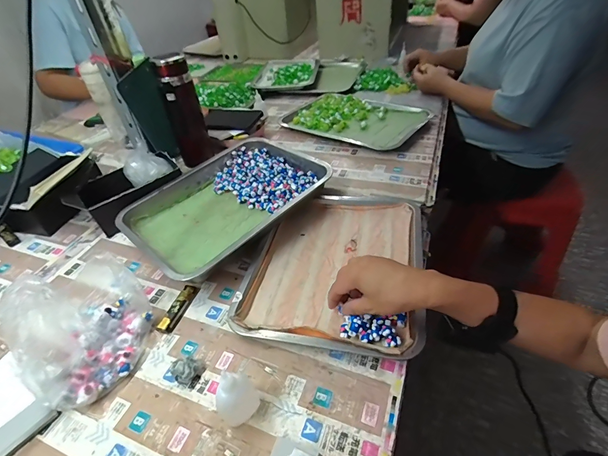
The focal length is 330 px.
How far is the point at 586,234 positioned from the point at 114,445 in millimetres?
1621

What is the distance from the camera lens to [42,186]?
0.567m

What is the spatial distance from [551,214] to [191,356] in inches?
38.28

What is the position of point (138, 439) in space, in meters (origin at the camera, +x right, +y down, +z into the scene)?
(-0.182, 0.232, 0.364)

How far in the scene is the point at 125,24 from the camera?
4.169 feet

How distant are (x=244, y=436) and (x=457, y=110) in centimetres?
85.9

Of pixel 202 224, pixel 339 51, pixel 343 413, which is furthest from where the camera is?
pixel 339 51

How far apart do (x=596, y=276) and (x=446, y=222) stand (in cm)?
53.1

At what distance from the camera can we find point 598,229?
1285 millimetres

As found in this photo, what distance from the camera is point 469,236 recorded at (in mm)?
1352

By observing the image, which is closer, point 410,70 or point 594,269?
point 410,70

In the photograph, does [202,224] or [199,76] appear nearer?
[202,224]

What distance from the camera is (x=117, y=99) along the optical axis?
62.6 cm

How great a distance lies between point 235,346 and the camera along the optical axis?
1.444ft

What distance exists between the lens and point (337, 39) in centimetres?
115.3

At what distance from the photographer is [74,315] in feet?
1.411

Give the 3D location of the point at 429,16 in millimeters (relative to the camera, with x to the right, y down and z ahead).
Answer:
(456, -768, 1208)

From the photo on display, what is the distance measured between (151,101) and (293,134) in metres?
0.320

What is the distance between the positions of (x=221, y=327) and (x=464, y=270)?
1273 mm

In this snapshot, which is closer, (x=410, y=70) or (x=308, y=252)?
(x=308, y=252)

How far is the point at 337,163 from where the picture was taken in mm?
708

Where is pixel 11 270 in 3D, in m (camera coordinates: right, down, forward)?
(-0.514, 0.074, 0.583)

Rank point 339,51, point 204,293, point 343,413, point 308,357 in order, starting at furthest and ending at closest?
point 339,51
point 204,293
point 308,357
point 343,413
